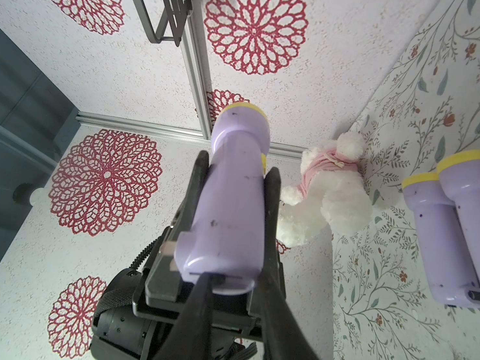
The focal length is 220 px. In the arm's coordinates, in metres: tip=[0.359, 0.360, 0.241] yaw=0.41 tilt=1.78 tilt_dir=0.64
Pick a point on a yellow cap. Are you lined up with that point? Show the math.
Yellow cap: at (457, 158)
Where the gripper would land if lowered straight down: (237, 285)
Offset right in the picture: about 0.159 m
Offset up in the picture: about 0.026 m
Picture right, in the arm's axes = (cos(yaw), sin(yaw)) = (cos(0.41), sin(0.41)) = (0.917, 0.399)
Picture up, in the arm's axes = (-sin(yaw), cos(yaw)) = (-0.399, 0.917)
Move = offset right * picture right + offset up * picture up = 0.159 * (0.917, 0.399) + 0.026 * (-0.399, 0.917) = (0.135, 0.087) m
Goal = tip + move = (0.359, 0.360) + (0.135, 0.087) = (0.494, 0.447) m
Length of the move = sqrt(0.135^2 + 0.087^2) = 0.161 m
Lined up (within 0.02 m)? 0.161 >= 0.02, so no
